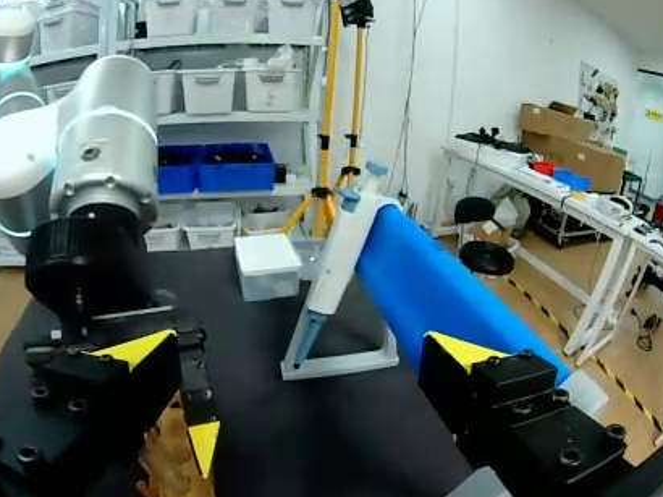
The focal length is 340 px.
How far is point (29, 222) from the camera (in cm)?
26.7
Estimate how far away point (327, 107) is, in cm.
168.5
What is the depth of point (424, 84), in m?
2.439
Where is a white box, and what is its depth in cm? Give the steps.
Location: (269, 263)
Endpoints: (239, 270), (299, 262)
Span in the image = sqrt((299 - 239)^2 + (270 - 262)^2) = 61 px
Real span ≈ 10.5 cm
Depth = focal length * real span / span in the image = 340 * 10.5 / 61 = 58.5 cm
